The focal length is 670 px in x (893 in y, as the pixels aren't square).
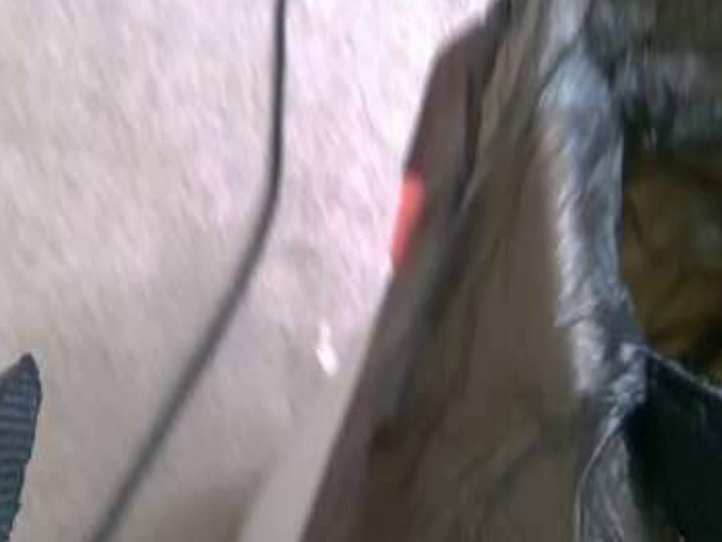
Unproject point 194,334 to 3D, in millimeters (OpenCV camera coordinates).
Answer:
(-94, 27, 370)

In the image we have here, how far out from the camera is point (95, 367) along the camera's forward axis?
321mm

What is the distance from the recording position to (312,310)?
17.10 inches

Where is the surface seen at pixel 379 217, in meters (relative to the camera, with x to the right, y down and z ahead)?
(0.011, -0.029, 0.506)

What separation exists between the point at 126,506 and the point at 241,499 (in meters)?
0.068

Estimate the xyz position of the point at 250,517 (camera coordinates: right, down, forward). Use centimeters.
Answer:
(-6.1, 10.1, 35.7)

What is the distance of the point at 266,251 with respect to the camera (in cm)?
42.4

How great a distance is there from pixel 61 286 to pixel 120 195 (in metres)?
0.056

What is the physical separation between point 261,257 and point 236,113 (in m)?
0.074

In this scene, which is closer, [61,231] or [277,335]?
[61,231]

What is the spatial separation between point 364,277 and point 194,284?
138mm

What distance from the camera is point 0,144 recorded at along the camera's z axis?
1.043ft

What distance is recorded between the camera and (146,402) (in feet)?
1.104

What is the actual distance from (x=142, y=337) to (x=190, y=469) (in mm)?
59

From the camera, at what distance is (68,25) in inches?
14.44

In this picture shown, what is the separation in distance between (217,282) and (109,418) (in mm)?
97

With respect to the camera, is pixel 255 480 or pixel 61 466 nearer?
pixel 61 466

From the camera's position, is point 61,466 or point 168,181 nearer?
point 61,466

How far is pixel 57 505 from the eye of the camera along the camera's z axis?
28.7cm

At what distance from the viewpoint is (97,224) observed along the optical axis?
0.343m

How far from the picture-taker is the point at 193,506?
0.336 meters
